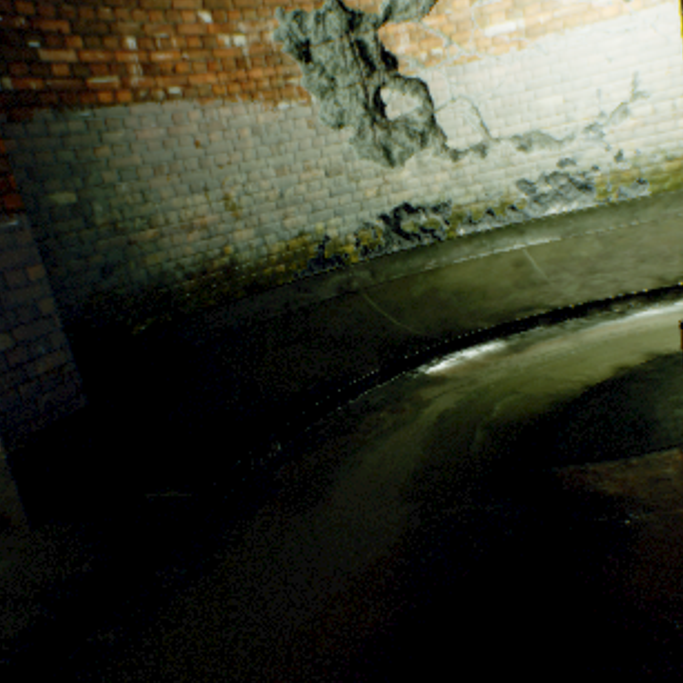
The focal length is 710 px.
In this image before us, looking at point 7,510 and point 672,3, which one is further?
point 672,3

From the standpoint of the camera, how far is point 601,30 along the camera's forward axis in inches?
260

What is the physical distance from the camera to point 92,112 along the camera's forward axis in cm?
518

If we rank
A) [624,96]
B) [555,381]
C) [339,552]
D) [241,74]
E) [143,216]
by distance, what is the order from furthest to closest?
[624,96], [241,74], [143,216], [555,381], [339,552]

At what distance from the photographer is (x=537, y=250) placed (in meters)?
6.88

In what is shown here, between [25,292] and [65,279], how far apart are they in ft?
3.89

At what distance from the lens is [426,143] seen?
22.6 ft

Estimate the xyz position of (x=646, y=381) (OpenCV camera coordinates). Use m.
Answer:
(1.59, 0.21, 3.66)

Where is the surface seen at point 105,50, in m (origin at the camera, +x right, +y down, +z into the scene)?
(-1.70, -2.11, 5.26)

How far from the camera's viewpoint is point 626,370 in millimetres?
3939

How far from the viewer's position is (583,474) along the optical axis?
282 cm

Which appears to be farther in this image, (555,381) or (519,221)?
(519,221)

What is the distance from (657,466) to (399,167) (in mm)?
4743

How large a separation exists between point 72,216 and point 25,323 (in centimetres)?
151

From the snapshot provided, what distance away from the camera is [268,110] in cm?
629

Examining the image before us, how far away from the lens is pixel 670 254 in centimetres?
632

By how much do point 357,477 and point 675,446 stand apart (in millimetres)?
1547

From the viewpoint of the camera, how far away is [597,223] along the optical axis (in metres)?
6.93

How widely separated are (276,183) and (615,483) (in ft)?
14.8

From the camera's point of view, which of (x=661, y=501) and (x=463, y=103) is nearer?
(x=661, y=501)

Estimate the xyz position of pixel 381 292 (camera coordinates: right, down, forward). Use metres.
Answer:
(0.38, -0.45, 6.64)

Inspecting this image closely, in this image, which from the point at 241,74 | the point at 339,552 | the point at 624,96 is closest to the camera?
the point at 339,552

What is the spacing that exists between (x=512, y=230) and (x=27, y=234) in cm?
465
